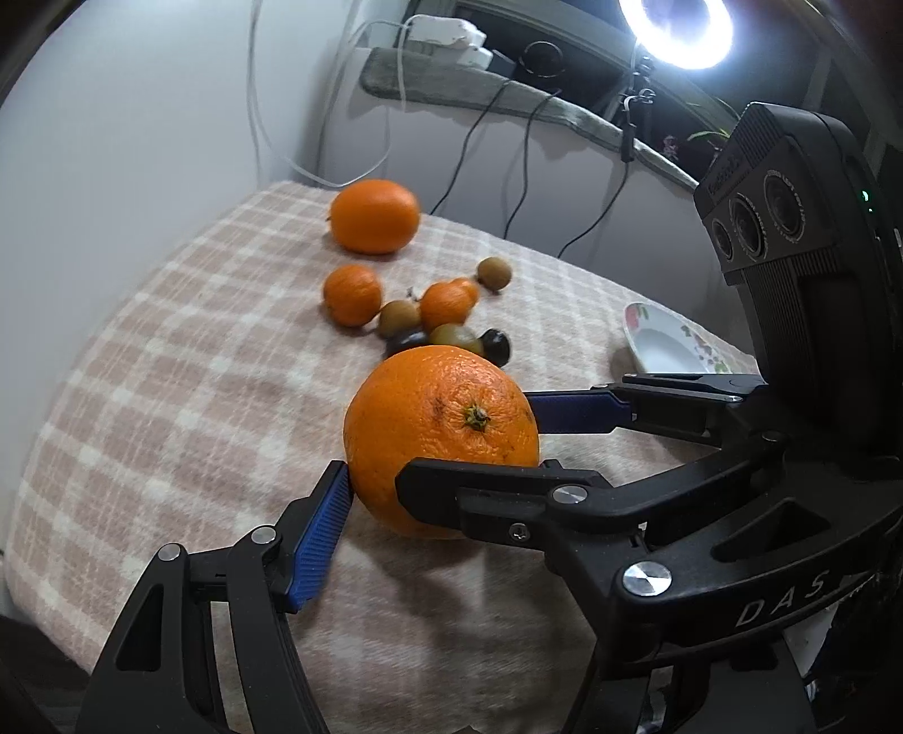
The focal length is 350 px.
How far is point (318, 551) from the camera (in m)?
0.08
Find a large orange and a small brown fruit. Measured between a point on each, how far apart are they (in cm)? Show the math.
Large orange: at (430, 401), depth: about 10.4 cm
Small brown fruit: at (494, 271), depth: about 28.0 cm
Gap in the image plane: about 10.5 cm
Depth gap = 28.0 - 10.4 = 17.6 cm
Straight-line distance = sqrt(gap in the image plane^2 + depth gap^2) = sqrt(10.5^2 + 17.6^2) = 20.5 cm
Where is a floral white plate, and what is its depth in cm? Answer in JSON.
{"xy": [663, 343], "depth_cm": 31.1}
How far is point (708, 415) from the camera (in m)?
0.10
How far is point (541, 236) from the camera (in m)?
0.55
